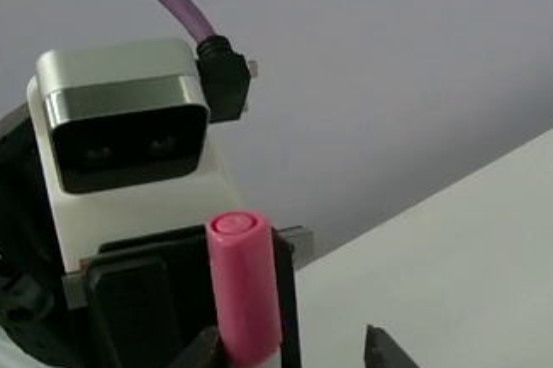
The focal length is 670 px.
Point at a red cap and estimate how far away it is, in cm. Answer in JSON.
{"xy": [240, 234], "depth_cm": 12.3}
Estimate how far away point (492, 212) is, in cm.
67.3
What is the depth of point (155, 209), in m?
0.20
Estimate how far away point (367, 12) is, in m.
0.68
